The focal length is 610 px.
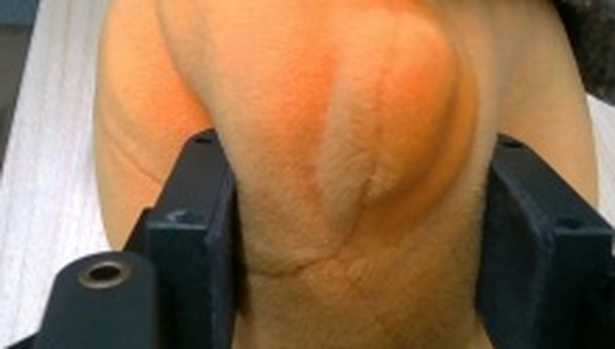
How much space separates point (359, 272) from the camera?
8.3 centimetres

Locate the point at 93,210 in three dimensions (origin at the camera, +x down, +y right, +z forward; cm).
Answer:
(1.1, -6.8, 19.3)

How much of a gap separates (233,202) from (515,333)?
0.132 feet

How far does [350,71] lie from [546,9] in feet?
0.181

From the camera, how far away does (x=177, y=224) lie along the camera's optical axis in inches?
2.75

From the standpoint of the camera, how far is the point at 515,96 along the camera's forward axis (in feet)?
0.310

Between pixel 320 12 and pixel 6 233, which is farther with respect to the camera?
pixel 6 233

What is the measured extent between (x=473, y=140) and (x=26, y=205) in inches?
6.11

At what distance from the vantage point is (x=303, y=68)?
75 millimetres

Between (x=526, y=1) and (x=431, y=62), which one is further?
(x=526, y=1)

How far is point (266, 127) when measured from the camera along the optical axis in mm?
76

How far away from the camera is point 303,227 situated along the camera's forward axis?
0.080m

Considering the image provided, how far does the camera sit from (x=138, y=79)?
9.4cm

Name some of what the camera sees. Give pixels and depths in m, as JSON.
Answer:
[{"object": "round orange plush toy", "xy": [342, 140], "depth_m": 0.075}]

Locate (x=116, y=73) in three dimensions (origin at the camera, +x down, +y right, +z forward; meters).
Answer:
(-0.016, -0.031, 0.096)

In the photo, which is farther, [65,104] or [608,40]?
[65,104]

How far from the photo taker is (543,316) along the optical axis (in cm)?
7.5
